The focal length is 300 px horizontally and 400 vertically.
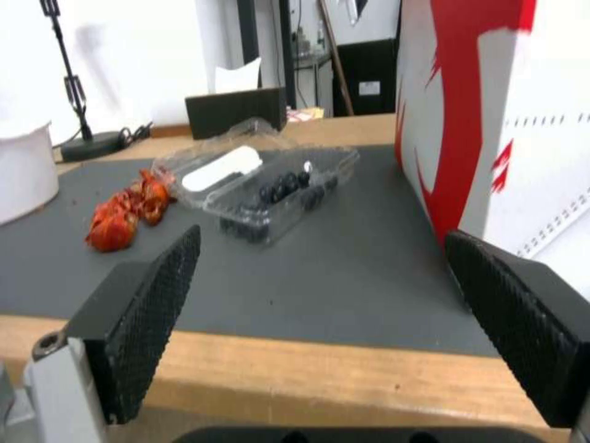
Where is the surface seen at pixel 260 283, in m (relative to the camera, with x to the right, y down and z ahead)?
(-0.032, 0.040, 0.268)

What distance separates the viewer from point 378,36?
2379 mm

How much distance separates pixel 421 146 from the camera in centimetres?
28.2

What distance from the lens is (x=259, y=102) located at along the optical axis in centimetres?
69.9

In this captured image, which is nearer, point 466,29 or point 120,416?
point 120,416

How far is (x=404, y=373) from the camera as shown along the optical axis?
182 mm

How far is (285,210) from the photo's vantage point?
1.084 ft

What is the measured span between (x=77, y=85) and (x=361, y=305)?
846mm

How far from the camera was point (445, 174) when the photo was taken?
237 mm

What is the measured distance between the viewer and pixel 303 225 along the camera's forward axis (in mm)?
345

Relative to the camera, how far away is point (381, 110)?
2.58 m

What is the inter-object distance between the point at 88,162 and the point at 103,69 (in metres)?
0.29

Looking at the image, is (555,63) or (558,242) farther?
(558,242)

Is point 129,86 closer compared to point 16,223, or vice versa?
point 16,223

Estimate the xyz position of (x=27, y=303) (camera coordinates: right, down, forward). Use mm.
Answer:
(-261, 57, 288)

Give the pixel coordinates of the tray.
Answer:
(279, 192)

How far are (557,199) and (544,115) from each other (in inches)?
1.62

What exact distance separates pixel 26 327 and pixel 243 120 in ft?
1.75
